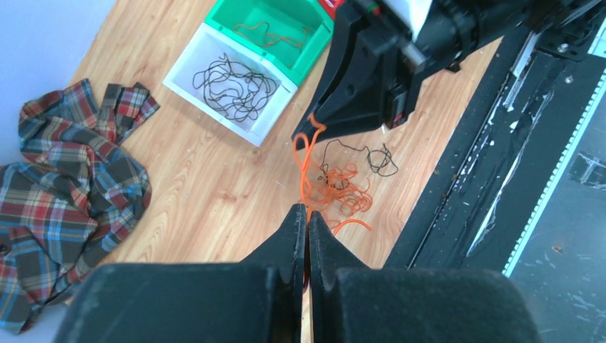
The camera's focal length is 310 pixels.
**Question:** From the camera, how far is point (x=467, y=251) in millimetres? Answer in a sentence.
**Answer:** I'd estimate 472 mm.

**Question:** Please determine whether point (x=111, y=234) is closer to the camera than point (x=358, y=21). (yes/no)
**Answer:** no

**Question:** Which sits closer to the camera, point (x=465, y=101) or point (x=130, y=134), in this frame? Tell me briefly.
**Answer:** Should be point (x=465, y=101).

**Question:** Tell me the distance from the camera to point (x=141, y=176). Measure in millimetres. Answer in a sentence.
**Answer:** Its depth is about 558 mm.

